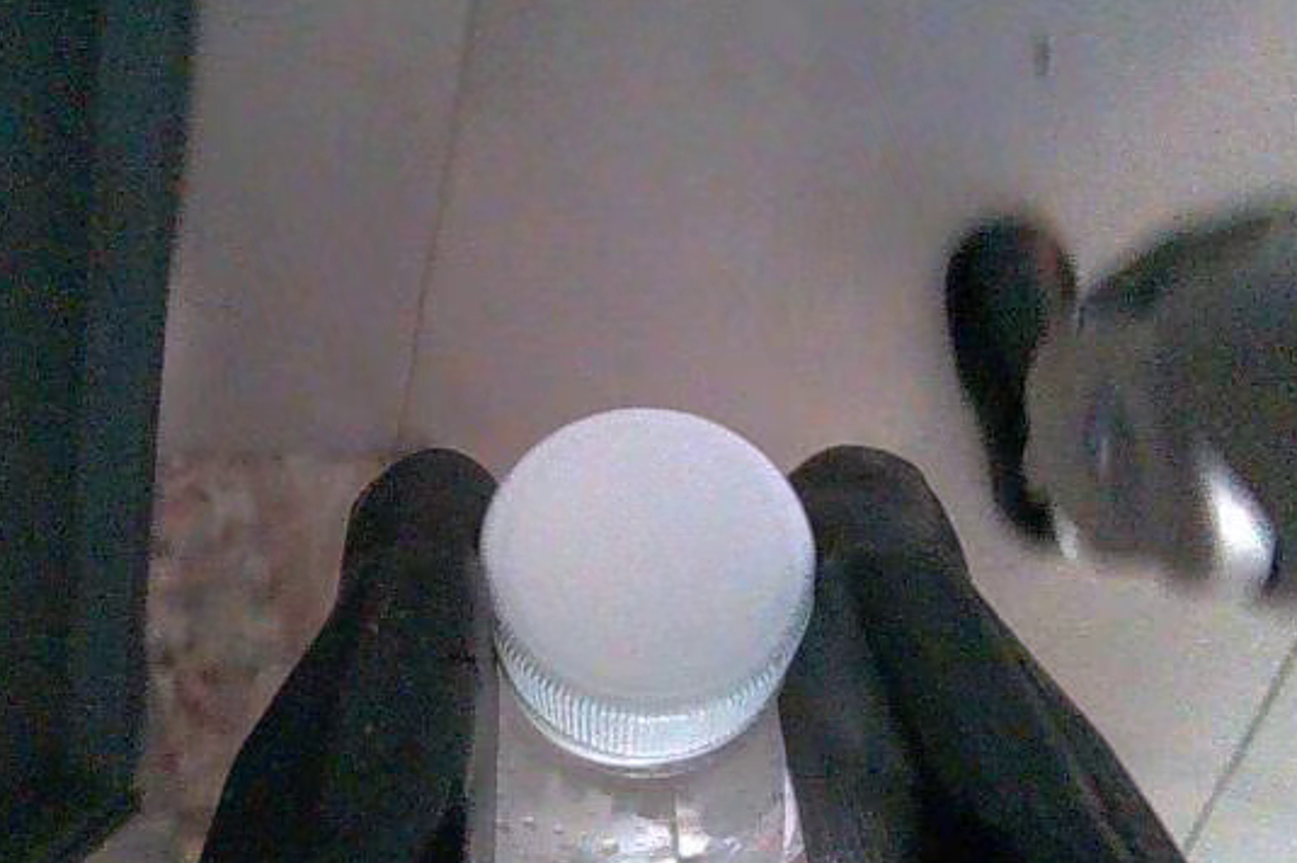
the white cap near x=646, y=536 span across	25 mm
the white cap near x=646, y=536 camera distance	81 mm
